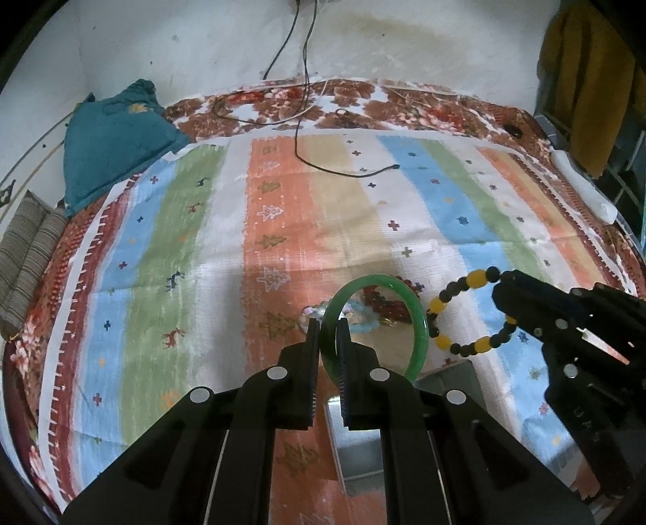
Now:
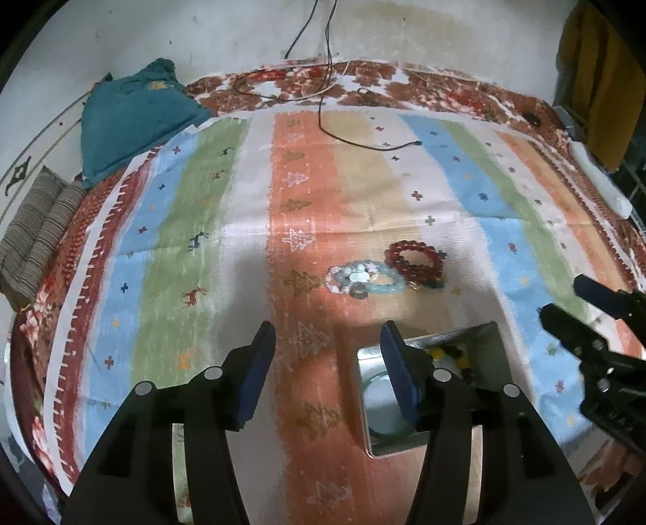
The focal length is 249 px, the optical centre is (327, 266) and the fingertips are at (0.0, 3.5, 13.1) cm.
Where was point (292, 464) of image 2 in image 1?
[275, 499]
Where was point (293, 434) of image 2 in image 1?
[274, 471]
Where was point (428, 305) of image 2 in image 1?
[404, 342]
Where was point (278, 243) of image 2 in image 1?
[253, 283]
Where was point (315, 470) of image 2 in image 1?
[297, 503]
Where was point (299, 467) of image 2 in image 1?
[282, 501]
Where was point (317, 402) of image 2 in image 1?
[296, 442]
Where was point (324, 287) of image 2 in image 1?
[298, 329]
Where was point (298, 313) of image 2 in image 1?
[273, 356]
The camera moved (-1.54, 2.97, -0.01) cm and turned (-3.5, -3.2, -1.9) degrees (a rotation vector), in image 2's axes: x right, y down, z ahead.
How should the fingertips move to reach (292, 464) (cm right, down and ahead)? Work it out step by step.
In image 1: (275, 499)
Lens distortion: too large to triangulate
Depth ≈ 17.1 cm
Right of the camera ≈ -3.1 cm
Down from the camera ≈ 18.0 cm
Offset = (right, down, depth) - fingertips = (-3.1, 18.0, 17.1) - (0.0, 3.5, 13.1) = (-3.1, 14.5, 4.0) cm
Would closing now pinch that exact spot? no
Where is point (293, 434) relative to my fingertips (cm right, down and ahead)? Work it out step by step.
In image 1: (274, 471)
Lens distortion: too large to triangulate
Depth ≈ 18.8 cm
Right of the camera ≈ -3.1 cm
Down from the camera ≈ 15.3 cm
Offset = (right, down, depth) - fingertips = (-3.1, 15.3, 18.8) - (0.0, 3.5, 13.1) = (-3.1, 11.8, 5.7) cm
Would closing now pinch that exact spot? no
